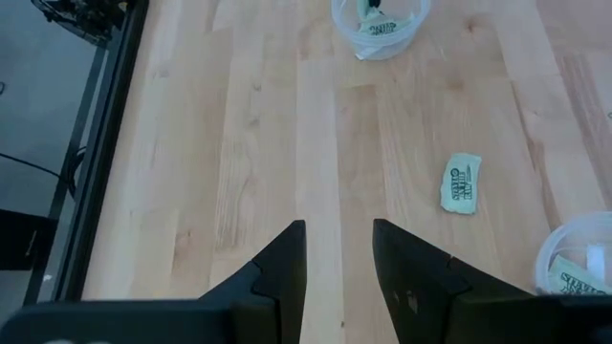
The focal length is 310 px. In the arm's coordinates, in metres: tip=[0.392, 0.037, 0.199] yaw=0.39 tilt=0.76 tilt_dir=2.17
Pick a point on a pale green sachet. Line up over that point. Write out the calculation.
Pale green sachet: at (460, 178)
Where the gripper would land: (362, 275)
Gap right in the picture: about 0.099 m
Gap up in the picture: about 0.087 m
Picture right, in the arm's axes = (cos(yaw), sin(yaw)) = (cos(0.39), sin(0.39)) = (0.925, 0.380)
Picture up, in the arm's axes = (-sin(yaw), cos(yaw)) = (-0.380, 0.925)
Move = gap right * picture right + gap up * picture up = 0.099 * (0.925, 0.380) + 0.087 * (-0.380, 0.925) = (0.059, 0.118) m
Goal = tip + move = (0.392, 0.037) + (0.059, 0.118) = (0.451, 0.155) m
Length of the move = sqrt(0.059^2 + 0.118^2) = 0.132 m
Lined up already (within 0.02 m)? 0.132 >= 0.02, so no
